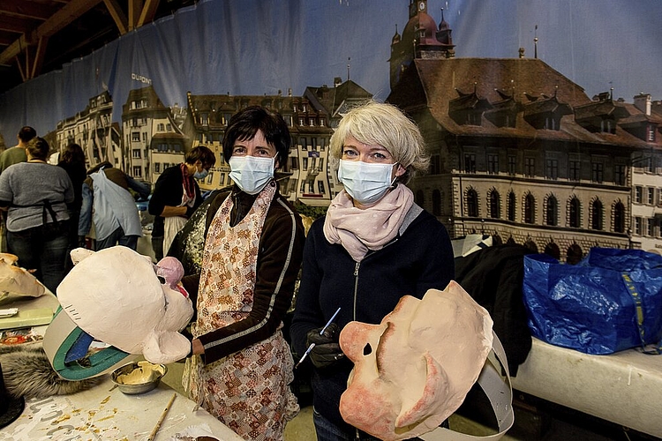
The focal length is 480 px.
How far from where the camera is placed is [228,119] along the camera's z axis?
3873mm

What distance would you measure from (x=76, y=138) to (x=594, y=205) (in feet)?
21.7

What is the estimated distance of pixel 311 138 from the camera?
3.32 metres

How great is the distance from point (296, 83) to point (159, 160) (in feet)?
7.07

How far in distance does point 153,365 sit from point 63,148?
645cm

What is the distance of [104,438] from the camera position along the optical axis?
1.25m

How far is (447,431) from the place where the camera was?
0.98 metres

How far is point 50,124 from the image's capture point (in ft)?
24.2

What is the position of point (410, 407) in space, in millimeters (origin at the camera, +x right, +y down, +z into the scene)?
(142, 333, 849)

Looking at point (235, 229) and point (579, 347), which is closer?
point (235, 229)

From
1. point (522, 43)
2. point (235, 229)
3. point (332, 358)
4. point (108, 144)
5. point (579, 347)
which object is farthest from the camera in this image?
point (108, 144)

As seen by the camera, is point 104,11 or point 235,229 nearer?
point 235,229

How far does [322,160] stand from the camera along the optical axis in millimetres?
3270

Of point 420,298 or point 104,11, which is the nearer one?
point 420,298

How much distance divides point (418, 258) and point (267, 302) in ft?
1.68

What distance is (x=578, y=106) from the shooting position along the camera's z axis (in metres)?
2.08

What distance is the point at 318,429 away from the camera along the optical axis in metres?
1.37

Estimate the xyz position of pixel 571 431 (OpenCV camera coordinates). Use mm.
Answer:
(1295, 1138, 2562)

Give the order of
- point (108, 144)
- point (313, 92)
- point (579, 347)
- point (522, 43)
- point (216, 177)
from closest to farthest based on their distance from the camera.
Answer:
point (579, 347), point (522, 43), point (313, 92), point (216, 177), point (108, 144)

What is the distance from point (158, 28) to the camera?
14.9ft

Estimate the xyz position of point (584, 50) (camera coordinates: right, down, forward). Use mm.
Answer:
(1079, -722, 2023)

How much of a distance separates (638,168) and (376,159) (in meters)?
1.34

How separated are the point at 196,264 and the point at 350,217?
5.75 feet
